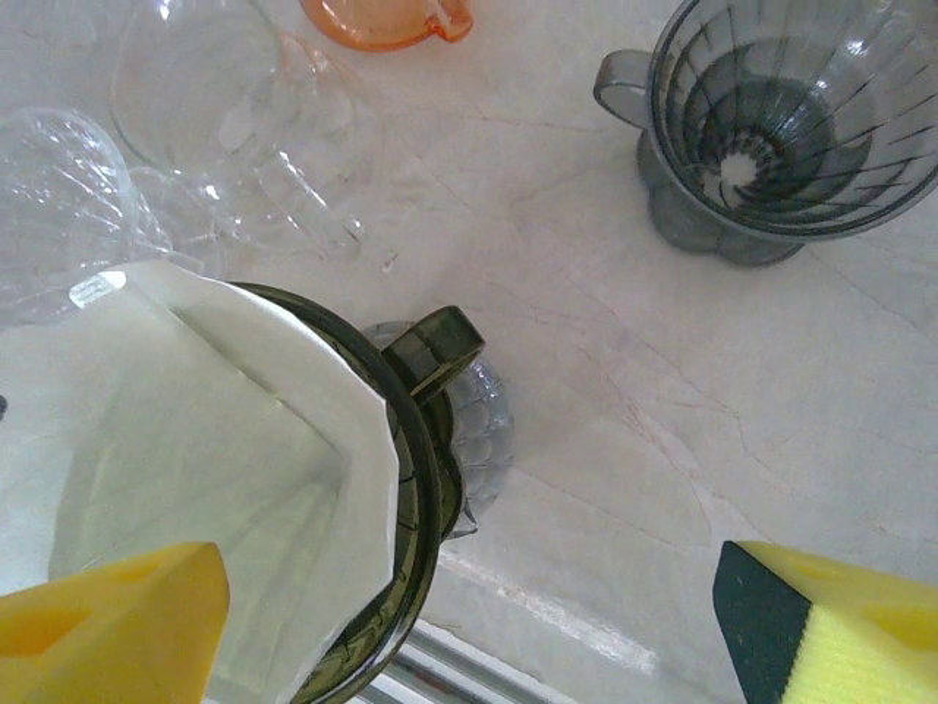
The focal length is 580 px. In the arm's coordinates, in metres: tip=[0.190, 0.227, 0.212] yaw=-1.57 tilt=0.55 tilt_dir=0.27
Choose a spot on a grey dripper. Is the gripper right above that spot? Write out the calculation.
Grey dripper: at (764, 118)
Spot straight below the gripper: (535, 452)
Offset right in the image: about 0.108 m
Offset up in the image: about 0.151 m
Image right, in the arm's axes = (cos(yaw), sin(yaw)) = (cos(-1.57), sin(-1.57)) = (0.001, -1.000)
Image up, in the arm's axes = (-sin(yaw), cos(yaw)) = (1.000, 0.001)
Move = offset right * image right + offset up * image up = 0.108 * (0.001, -1.000) + 0.151 * (1.000, 0.001) = (0.151, -0.108) m
Goal = tip + move = (0.190, 0.227) + (0.151, -0.108) = (0.341, 0.119) m
Length of the move = sqrt(0.151^2 + (-0.108)^2) = 0.186 m
Lined up (within 0.02 m)? 0.186 >= 0.02, so no
